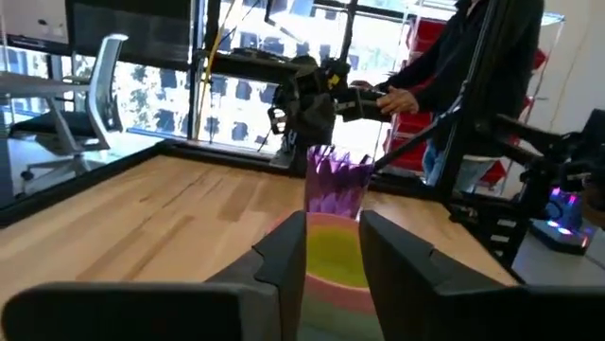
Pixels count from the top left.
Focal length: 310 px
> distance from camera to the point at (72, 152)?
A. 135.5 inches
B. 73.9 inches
B.
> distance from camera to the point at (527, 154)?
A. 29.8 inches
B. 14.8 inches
A.
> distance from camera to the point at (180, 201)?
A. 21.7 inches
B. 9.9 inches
A.
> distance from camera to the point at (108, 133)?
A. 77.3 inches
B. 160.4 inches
A.
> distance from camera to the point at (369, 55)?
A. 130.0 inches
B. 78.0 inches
A.
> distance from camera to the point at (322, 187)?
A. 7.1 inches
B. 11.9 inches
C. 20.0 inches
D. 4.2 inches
C.
